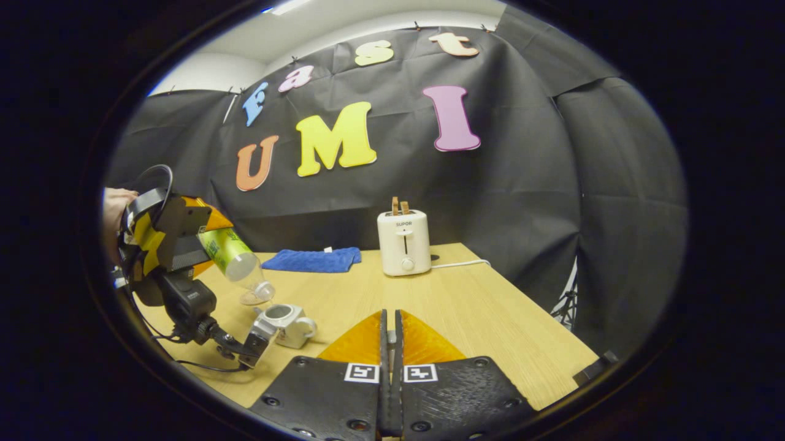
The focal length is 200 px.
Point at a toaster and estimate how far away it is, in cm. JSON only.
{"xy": [403, 241], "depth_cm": 46.9}
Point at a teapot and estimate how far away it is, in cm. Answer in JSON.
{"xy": [287, 318], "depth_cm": 20.0}
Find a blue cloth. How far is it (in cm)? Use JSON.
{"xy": [313, 258], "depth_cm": 63.6}
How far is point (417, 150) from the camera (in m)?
0.63
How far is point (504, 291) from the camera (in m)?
0.32
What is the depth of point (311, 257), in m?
0.64
